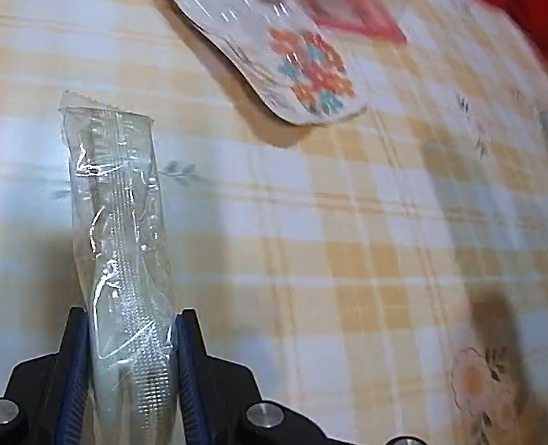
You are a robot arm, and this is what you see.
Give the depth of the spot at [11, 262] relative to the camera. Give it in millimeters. 167 mm
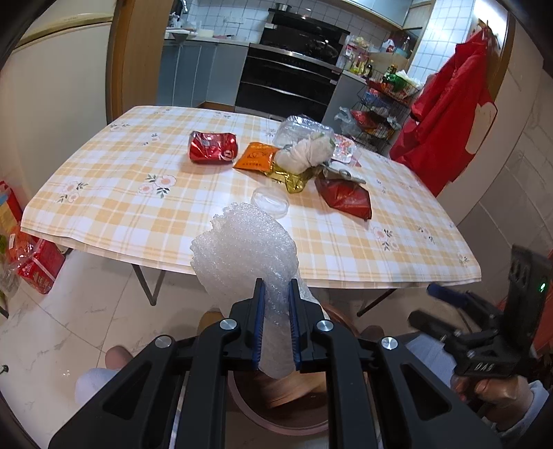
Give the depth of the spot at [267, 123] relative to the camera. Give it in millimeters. 633 mm
